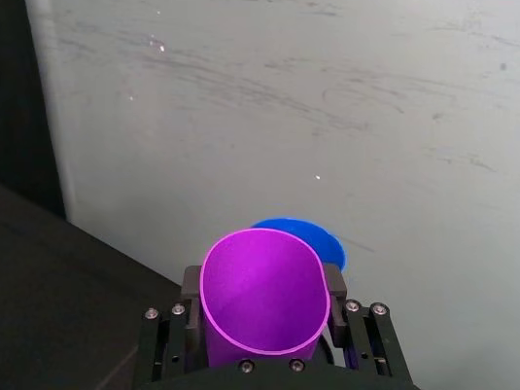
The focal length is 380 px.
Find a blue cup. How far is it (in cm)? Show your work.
Pixel: (326, 244)
Endpoints: (270, 218), (346, 256)
Size in pixels = √((346 − 270)² + (256 − 218)²) = 85 px
Real size ≈ 5.4 cm
Distance = focal length × real size ÷ size in pixels = 380 × 5.4 ÷ 85 = 24.1 cm
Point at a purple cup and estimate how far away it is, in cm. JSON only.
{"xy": [263, 288], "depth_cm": 17.6}
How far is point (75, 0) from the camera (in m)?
0.757
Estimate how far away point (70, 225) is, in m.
0.506
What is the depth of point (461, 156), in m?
0.467
